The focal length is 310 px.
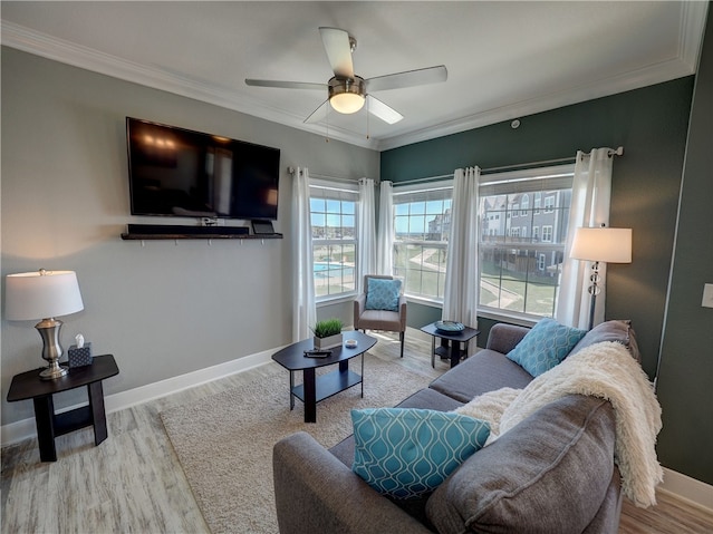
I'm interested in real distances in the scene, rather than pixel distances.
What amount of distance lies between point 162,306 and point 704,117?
382cm

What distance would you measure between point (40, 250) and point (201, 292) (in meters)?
1.12

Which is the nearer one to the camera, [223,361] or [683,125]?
[683,125]

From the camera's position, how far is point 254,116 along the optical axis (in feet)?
10.3

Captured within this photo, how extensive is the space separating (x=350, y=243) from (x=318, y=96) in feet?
6.15

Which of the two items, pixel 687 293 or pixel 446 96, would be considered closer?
pixel 687 293

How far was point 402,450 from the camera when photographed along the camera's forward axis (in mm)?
961

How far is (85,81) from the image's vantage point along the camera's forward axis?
88.9 inches

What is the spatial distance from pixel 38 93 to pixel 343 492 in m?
3.04

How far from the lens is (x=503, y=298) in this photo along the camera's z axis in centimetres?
352

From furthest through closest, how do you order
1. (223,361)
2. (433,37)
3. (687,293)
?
(223,361) > (433,37) > (687,293)

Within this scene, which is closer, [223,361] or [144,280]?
[144,280]

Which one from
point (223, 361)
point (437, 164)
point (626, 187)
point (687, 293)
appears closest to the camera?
point (687, 293)

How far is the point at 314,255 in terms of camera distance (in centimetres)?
381

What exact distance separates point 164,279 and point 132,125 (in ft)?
4.04

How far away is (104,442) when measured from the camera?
7.09ft

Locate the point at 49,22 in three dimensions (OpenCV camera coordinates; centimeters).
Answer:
(-189, -150, 192)

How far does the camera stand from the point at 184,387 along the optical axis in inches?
113

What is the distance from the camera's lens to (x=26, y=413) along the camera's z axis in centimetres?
220

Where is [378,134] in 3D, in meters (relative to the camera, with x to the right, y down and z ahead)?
(0.29, -1.76, 4.13)

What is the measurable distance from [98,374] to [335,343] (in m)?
1.66

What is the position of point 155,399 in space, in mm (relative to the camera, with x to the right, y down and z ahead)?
(-1740, 1150, 2700)

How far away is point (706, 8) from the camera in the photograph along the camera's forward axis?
163 cm
